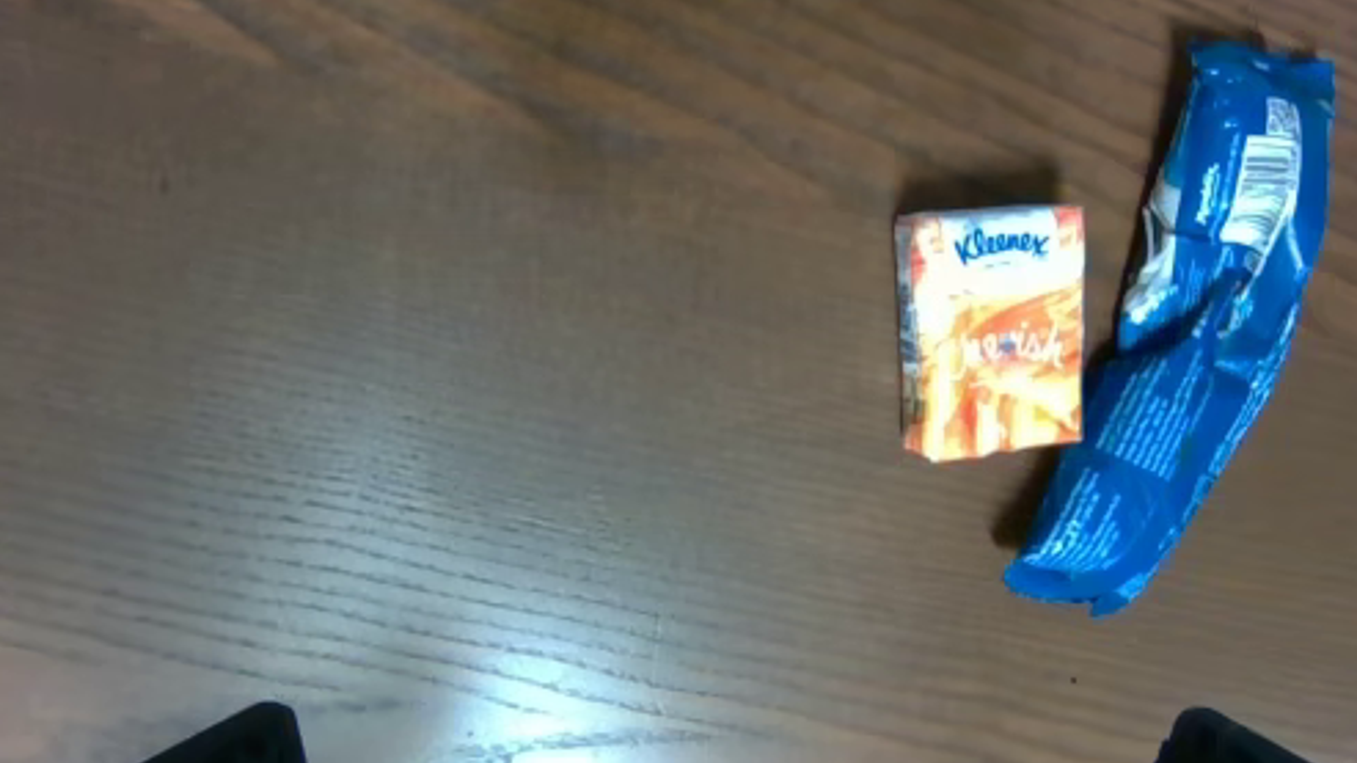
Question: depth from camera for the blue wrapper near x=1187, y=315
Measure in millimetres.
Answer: It's 286 mm away.

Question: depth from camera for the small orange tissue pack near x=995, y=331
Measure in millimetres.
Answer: It's 267 mm away.

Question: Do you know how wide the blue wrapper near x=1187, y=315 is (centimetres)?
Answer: That'd be about 5.4 cm.

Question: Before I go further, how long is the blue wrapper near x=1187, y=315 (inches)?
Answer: 7.6 in, roughly.

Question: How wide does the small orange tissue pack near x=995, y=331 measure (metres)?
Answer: That'd be about 0.057 m.

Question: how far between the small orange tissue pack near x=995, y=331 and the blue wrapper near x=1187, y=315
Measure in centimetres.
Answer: The distance is about 7.1 cm.

